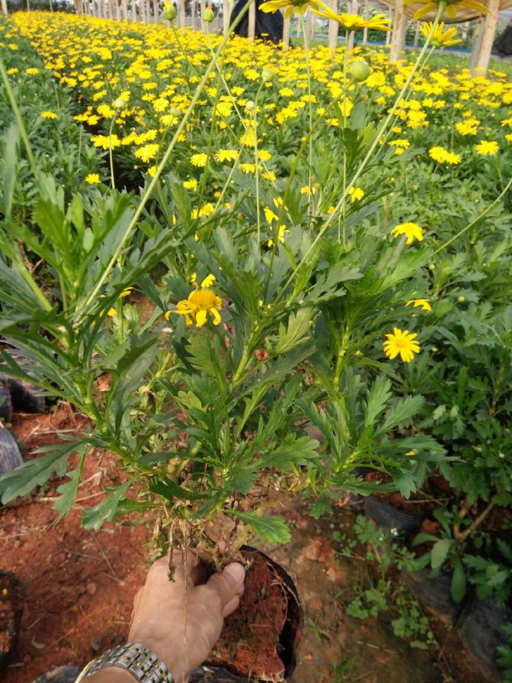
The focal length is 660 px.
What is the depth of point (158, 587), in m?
0.602
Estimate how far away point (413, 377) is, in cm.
86.3
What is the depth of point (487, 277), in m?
0.962
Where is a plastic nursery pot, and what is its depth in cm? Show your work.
Location: (392, 518)
Edges: (364, 503), (417, 529)
Size in pixels = sqrt((417 - 364)^2 + (529 - 503)^2) = 59 px
Actual size ≈ 8.6 cm
Distance from the camera = focal length * actual size / size in pixels = 660 * 8.6 / 59 = 96.2 cm
